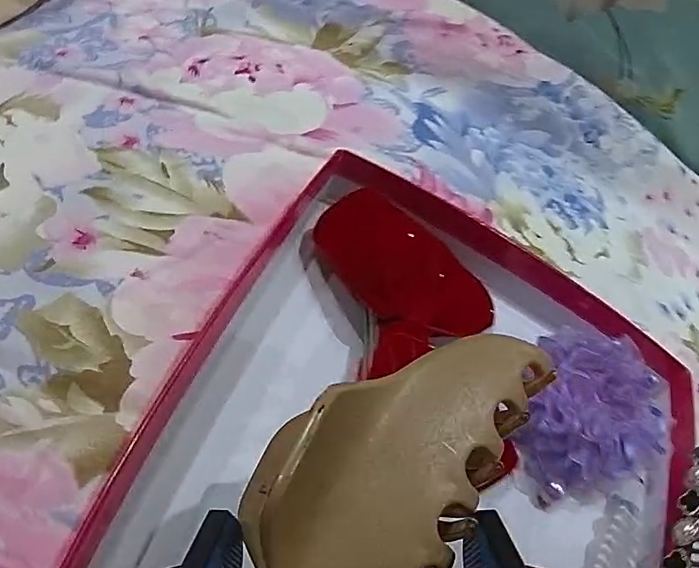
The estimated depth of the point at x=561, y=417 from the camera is 194 mm.
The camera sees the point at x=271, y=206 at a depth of 235 mm.
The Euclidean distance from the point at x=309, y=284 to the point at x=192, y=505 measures 100 mm.
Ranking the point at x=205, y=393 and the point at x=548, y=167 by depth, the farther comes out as the point at x=548, y=167.
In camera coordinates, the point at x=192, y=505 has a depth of 149 mm.
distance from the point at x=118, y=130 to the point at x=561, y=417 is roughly 234 mm
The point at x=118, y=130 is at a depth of 233 mm.
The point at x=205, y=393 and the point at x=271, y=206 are 96 mm apart.
